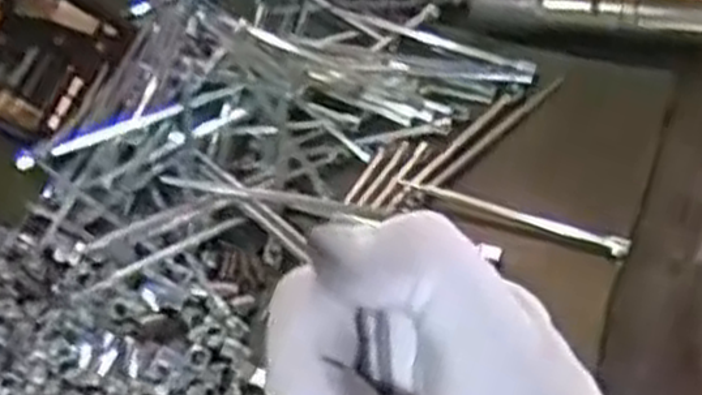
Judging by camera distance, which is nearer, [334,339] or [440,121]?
[334,339]

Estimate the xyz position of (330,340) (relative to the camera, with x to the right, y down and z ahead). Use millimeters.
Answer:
(-5, 35, 252)

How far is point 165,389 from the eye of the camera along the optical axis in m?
0.342

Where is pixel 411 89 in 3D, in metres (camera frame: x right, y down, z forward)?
(0.024, -0.043, 0.413)

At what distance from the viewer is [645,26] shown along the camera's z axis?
41.5 cm

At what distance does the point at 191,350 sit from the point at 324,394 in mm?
113

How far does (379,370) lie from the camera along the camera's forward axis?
26.9 cm

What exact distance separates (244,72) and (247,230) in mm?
67

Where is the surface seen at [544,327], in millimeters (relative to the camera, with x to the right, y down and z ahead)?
(49, 33, 260)

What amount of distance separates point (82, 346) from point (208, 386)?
0.156 ft

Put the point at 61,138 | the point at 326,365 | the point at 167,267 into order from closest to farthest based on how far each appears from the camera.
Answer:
the point at 326,365 < the point at 167,267 < the point at 61,138

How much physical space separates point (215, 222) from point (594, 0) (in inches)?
7.02

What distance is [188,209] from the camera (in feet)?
1.254

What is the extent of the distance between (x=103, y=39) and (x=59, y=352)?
5.81 inches

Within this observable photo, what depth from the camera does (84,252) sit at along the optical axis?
1.241ft

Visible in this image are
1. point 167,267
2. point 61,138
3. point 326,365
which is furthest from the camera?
point 61,138

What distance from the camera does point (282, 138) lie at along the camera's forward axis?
1.320 ft

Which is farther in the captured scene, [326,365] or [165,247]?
[165,247]

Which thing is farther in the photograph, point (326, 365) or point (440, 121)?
point (440, 121)

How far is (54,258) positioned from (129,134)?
5.7 centimetres

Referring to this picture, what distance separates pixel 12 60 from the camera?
0.418 m

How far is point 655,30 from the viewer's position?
1.360 ft

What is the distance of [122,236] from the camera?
37.8 cm
